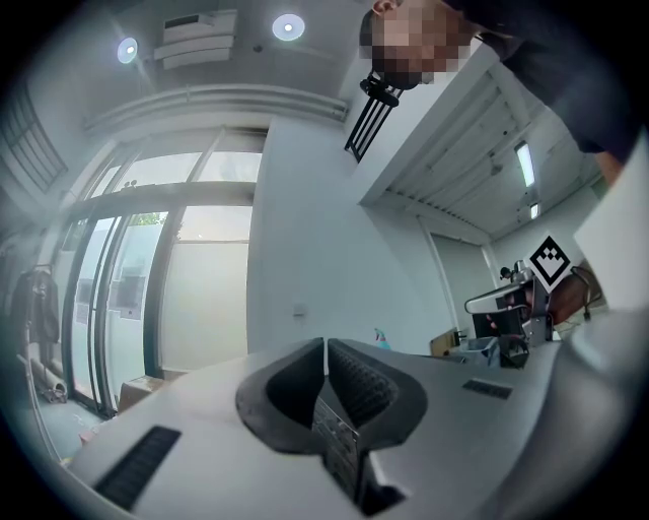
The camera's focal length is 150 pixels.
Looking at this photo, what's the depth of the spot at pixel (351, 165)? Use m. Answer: About 2.16 metres
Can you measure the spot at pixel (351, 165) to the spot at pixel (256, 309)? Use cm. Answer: About 237 centimetres
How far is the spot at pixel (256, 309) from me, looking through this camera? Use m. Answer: About 1.01 metres
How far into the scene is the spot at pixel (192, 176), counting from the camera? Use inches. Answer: About 61 inches
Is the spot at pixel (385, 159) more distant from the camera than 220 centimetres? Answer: Nope
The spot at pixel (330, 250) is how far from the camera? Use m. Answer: About 1.41 metres
